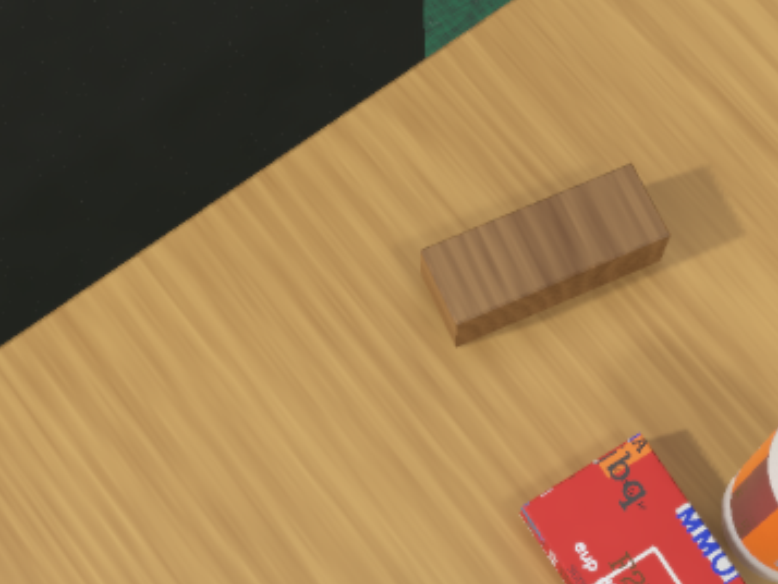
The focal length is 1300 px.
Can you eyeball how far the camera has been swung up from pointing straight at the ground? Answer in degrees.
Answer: 22
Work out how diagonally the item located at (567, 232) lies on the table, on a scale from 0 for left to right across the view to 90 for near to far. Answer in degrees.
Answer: 23
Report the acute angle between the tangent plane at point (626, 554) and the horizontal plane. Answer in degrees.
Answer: 0
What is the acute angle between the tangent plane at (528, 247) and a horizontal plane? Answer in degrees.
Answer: 0
